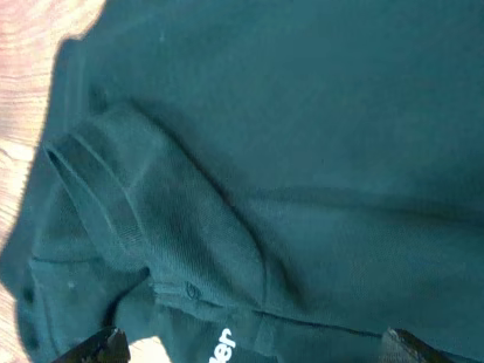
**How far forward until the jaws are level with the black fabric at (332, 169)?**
I'd say 0.103 metres.

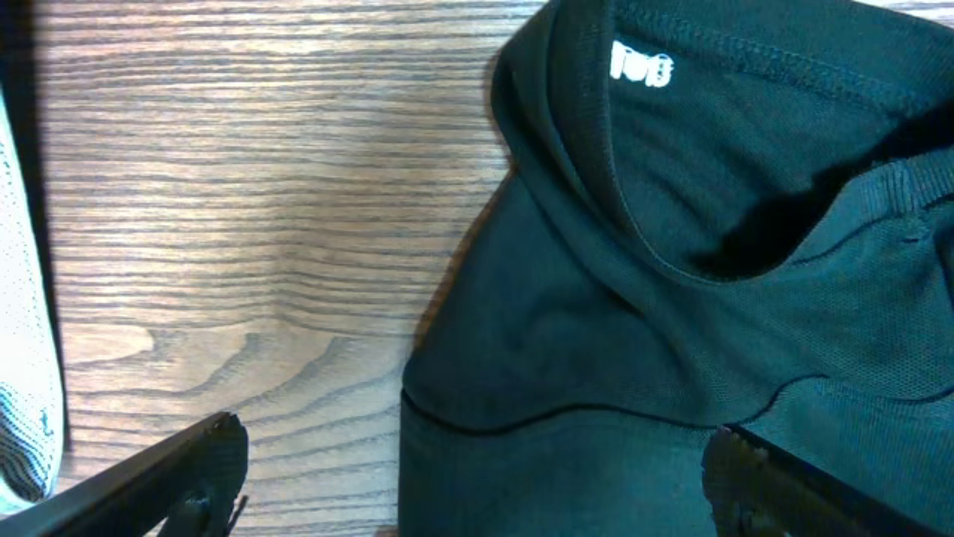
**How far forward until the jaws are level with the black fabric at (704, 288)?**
I'd say 0.053 metres.

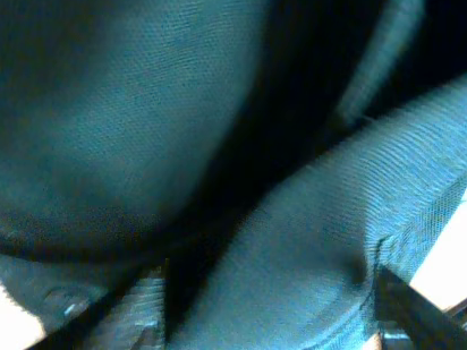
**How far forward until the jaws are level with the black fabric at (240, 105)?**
I'd say 0.058 metres.

